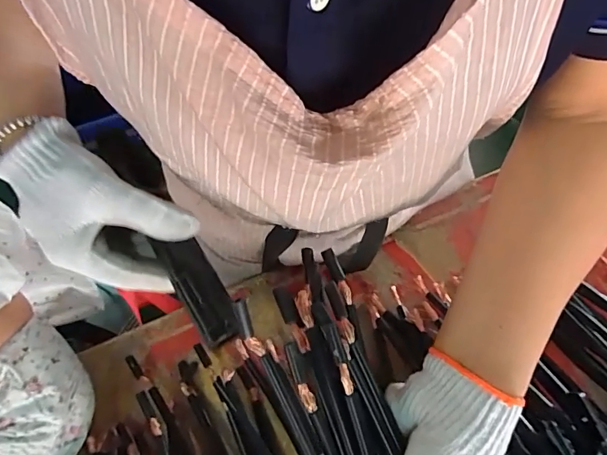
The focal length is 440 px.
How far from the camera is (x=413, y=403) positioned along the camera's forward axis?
0.896 feet

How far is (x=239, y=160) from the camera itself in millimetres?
219

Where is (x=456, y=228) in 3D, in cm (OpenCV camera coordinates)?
(19.8, 0.3, 56.6)

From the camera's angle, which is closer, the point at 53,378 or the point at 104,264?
the point at 104,264

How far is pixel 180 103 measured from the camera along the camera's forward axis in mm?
219

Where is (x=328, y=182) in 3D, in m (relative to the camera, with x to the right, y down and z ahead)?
(0.012, -0.022, 0.219)

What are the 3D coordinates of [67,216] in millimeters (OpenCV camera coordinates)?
(-152, -7, 282)

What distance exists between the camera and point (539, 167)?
0.289 meters

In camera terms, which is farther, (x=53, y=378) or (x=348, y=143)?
(x=53, y=378)

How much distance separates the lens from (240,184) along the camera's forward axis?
28.0 cm

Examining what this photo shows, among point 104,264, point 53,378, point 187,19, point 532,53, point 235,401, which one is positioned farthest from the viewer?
point 235,401

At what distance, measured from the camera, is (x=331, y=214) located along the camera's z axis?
25.6 centimetres

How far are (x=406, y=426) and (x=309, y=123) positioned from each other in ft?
0.659

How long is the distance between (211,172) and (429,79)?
0.460ft

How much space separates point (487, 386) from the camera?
0.842 ft

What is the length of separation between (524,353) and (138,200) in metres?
0.264

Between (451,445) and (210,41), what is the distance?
24.5cm

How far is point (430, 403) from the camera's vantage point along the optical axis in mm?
266

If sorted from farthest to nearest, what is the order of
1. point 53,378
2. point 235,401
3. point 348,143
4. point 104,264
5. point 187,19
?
1. point 235,401
2. point 53,378
3. point 104,264
4. point 348,143
5. point 187,19

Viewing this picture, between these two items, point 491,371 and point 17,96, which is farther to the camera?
point 17,96

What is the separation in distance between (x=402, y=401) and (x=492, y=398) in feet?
0.183

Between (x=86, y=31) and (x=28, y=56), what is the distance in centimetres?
14.9

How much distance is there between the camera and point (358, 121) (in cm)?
20.5
